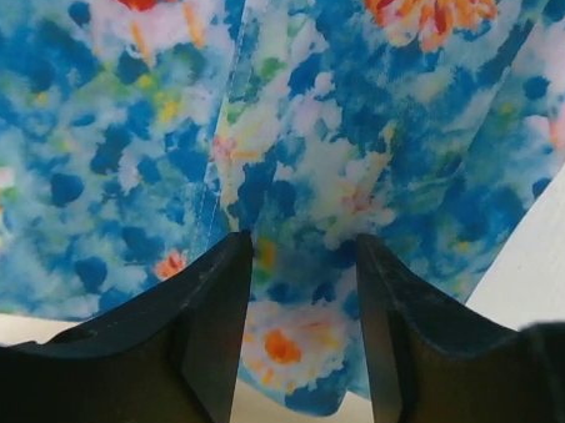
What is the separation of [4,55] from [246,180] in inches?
2.96

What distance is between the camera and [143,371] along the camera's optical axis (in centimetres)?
6.5

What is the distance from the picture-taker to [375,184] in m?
0.14

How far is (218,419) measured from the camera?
109 mm

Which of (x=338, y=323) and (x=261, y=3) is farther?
(x=338, y=323)

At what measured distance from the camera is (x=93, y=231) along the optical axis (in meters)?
0.17

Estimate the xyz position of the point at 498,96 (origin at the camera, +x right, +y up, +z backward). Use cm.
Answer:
(6.2, 3.3, -13.5)

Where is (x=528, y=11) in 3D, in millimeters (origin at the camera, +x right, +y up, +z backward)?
(64, 52, -120)

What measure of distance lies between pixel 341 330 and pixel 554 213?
8.4 centimetres

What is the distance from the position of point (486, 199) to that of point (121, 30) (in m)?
0.12

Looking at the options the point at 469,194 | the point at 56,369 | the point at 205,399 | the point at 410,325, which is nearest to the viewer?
the point at 56,369

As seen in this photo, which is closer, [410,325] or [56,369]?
[56,369]

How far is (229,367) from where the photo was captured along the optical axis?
0.12 m

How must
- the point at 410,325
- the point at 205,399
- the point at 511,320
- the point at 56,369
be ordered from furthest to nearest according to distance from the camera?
the point at 511,320
the point at 205,399
the point at 410,325
the point at 56,369

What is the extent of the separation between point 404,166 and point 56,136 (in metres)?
0.10

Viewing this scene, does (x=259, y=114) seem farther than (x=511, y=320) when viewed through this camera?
No

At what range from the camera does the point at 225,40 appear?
0.441 ft

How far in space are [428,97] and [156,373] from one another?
0.328 ft

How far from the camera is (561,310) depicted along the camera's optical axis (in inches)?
7.05

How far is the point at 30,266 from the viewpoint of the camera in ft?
0.56

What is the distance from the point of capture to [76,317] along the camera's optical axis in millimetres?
179

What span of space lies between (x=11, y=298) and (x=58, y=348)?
12.5cm

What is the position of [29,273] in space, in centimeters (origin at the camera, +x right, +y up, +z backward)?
(-8.5, -2.1, -17.1)
